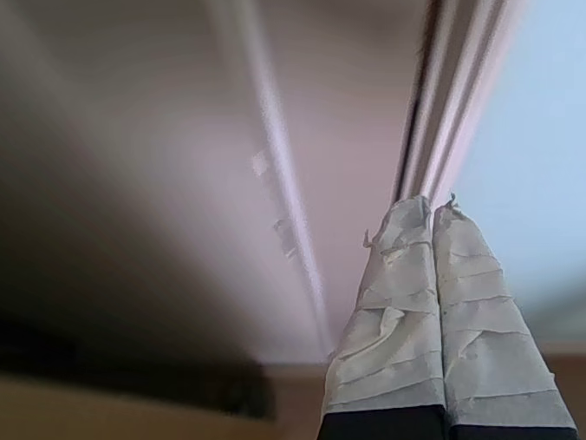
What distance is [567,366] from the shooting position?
780 mm

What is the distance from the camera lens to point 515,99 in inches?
8.00

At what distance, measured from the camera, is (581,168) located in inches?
9.98

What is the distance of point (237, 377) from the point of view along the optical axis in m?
0.818

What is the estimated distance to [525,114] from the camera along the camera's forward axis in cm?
21.1

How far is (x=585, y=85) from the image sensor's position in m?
0.193
